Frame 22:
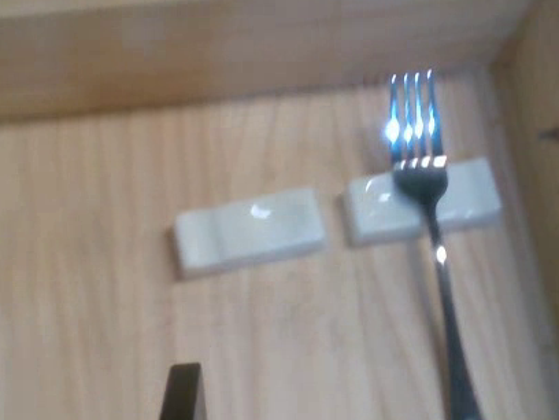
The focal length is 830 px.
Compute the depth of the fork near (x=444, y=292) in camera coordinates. 41.6 cm
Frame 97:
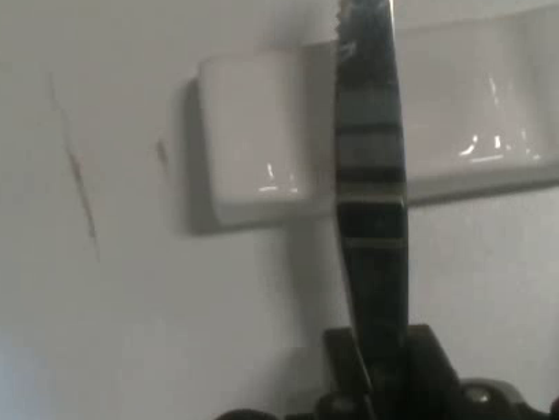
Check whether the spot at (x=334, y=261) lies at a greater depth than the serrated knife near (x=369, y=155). yes
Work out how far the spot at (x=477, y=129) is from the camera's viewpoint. 21.0 cm
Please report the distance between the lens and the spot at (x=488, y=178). 21.4 cm
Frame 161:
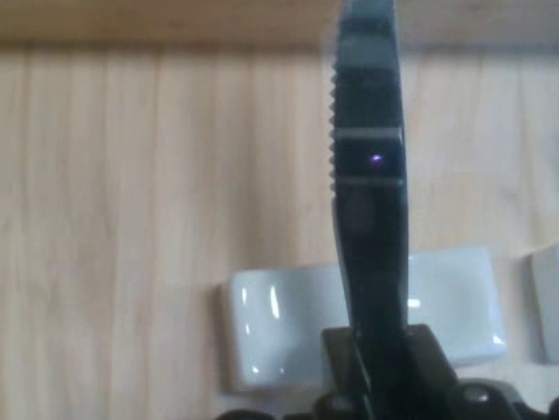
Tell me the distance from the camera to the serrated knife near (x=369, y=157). 16.7 cm
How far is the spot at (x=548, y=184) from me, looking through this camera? 25.9 cm
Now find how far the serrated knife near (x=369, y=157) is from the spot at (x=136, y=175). 10.2 cm
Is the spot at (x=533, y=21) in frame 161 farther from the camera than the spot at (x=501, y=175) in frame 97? yes
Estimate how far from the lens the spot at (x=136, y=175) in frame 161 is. 24.9 cm
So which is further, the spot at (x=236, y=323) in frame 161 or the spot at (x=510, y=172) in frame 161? the spot at (x=510, y=172) in frame 161
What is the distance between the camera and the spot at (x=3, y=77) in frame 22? 42.4 cm
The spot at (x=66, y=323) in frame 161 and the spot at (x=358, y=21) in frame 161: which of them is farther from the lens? the spot at (x=66, y=323) in frame 161
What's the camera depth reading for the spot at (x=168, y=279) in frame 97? 22.0 cm
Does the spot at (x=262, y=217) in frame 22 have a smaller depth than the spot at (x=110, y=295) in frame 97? no
